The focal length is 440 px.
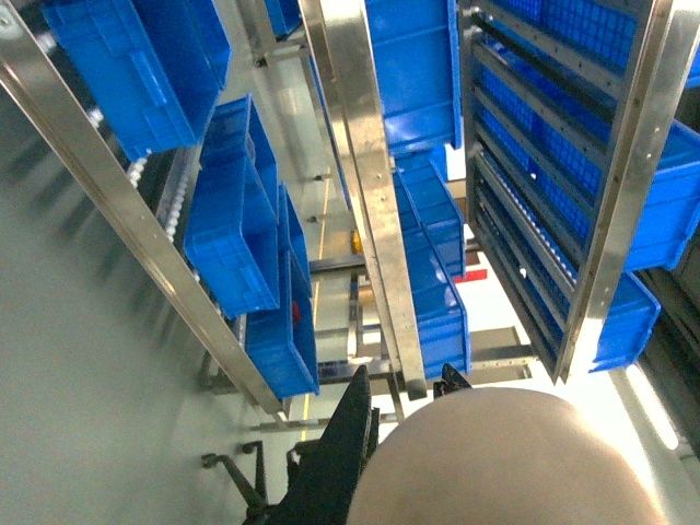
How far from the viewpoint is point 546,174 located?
4.595ft

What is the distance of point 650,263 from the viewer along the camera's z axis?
1.153 meters

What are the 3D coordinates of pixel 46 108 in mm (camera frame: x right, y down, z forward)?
(-548, -286, 761)

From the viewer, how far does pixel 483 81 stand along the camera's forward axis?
1.712m

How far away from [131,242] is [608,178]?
110.2 centimetres

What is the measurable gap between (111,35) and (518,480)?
3.198 ft

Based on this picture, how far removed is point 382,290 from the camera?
1156mm

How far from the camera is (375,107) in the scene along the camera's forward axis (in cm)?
76.3

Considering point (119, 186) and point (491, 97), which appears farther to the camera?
point (491, 97)

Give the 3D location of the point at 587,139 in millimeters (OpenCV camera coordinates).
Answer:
(557, -325, 1064)

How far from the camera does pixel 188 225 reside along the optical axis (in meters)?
1.104

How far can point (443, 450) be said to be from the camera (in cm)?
7.5

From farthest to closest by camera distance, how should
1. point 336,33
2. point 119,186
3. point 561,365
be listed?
1. point 561,365
2. point 119,186
3. point 336,33

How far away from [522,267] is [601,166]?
0.799m

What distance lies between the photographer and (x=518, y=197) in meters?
1.627

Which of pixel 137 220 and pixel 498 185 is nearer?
pixel 137 220

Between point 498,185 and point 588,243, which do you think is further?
point 498,185

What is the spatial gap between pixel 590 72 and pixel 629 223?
362 mm

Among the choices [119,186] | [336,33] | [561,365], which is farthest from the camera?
[561,365]

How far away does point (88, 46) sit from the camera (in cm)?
78.4

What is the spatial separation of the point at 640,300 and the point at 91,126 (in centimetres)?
143.4

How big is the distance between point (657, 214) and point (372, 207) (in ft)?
2.312

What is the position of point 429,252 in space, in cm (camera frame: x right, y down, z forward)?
(24.3, -7.0, 153.6)
